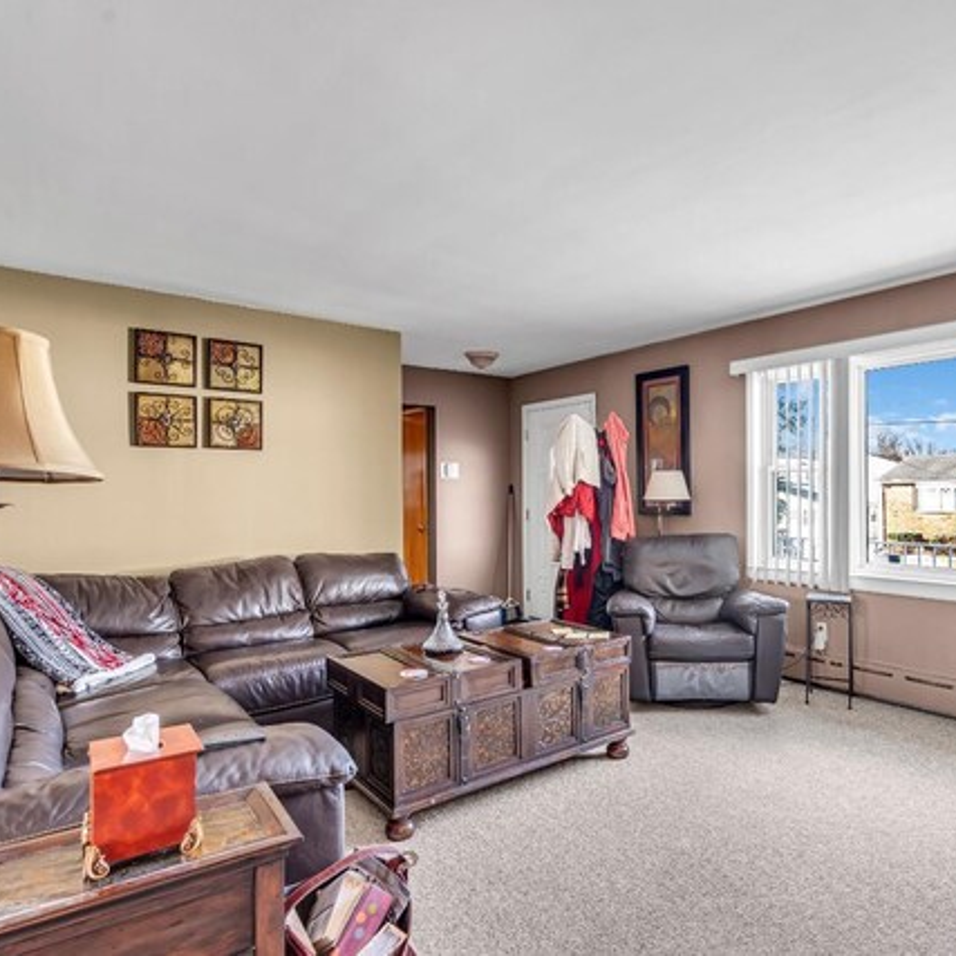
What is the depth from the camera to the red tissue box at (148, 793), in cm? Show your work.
Opposite edges: (103, 738), (103, 878)
Real size across the view ≈ 23.3 cm
Size in pixels = 878 - 738 = 140 px
Focal length ≈ 680 px
Distance from the camera = focal length * real size / size in pixels = 680 * 23.3 / 140 = 113.2 cm
